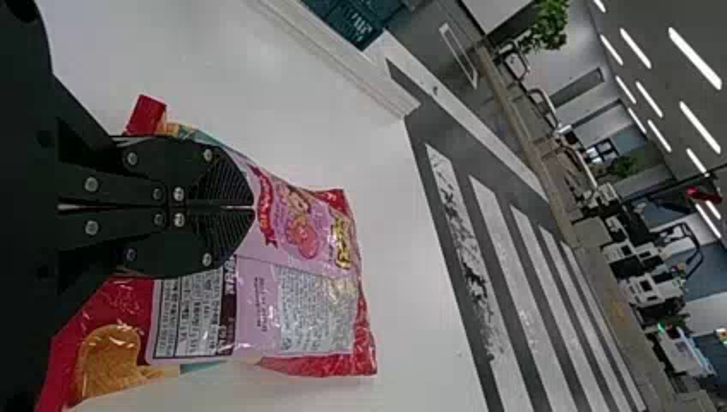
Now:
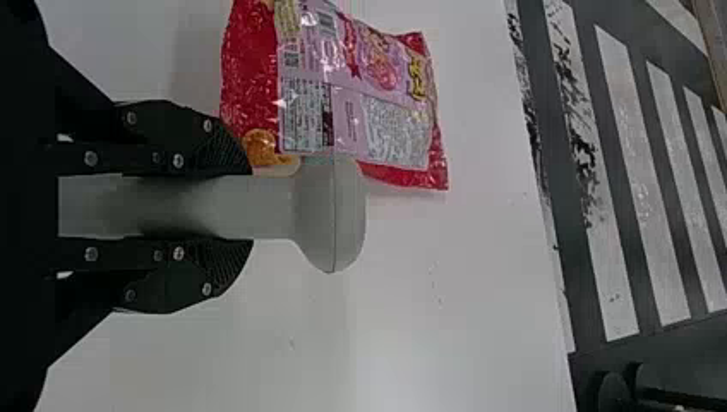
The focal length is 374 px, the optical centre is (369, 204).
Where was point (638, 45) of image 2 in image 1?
[502, 191]
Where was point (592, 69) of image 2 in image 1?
[472, 211]
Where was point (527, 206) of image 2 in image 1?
[458, 373]
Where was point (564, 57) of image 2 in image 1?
[450, 200]
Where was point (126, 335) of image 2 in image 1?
out of view
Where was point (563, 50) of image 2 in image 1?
[448, 194]
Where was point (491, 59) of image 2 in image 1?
[405, 212]
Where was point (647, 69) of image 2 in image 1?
[511, 211]
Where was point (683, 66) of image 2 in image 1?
[535, 209]
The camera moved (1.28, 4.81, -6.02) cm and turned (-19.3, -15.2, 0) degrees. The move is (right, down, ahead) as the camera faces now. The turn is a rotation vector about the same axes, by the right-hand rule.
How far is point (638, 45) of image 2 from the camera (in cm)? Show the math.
Match in image 1: (502, 191)
Lens distortion: small
Corrected for the turn = (502, 191) rotated by (19.3, 15.2, 0) degrees = (647, 45)
Parallax in x = 647 − 638 = 9 px, too small to triangulate
Estimated depth ≈ 338.8 cm
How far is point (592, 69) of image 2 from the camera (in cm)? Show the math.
Match in image 1: (472, 211)
Lens distortion: small
Corrected for the turn = (472, 211) rotated by (19.3, 15.2, 0) degrees = (601, 73)
Parallax in x = 601 − 592 = 9 px, too small to triangulate
Estimated depth ≈ 265.7 cm
